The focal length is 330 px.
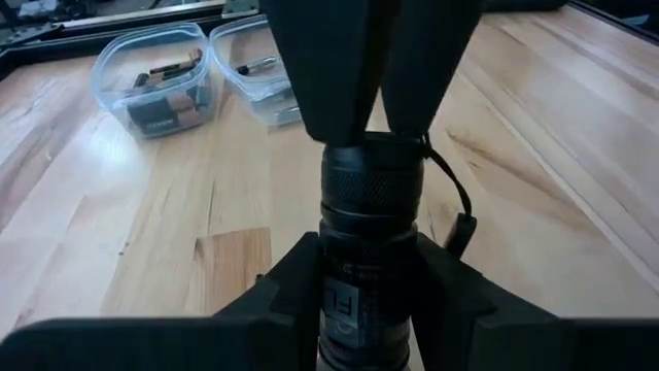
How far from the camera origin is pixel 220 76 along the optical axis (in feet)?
1.16

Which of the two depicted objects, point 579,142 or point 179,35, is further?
point 179,35

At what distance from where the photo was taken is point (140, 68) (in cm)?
38.7

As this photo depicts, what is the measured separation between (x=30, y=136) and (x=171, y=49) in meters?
0.18

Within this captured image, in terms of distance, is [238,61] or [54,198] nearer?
[54,198]

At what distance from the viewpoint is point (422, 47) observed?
0.09 metres

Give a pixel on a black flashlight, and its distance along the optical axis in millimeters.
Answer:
(372, 206), 82 millimeters

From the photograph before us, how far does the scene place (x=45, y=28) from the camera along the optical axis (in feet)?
1.59

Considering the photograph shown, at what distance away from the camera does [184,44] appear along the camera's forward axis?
42.8 centimetres

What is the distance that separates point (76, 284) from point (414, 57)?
21.8cm

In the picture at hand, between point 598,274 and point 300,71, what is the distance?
0.606ft

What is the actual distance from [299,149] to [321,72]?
0.20 metres

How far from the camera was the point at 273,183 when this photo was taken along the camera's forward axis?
9.28 inches

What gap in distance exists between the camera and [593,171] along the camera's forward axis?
216 mm

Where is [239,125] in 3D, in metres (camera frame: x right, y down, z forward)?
(-0.082, -0.055, 0.292)

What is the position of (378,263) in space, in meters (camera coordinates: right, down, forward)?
(0.012, 0.019, 0.084)

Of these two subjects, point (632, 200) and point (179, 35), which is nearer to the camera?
point (632, 200)

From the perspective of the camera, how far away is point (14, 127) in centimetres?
32.8
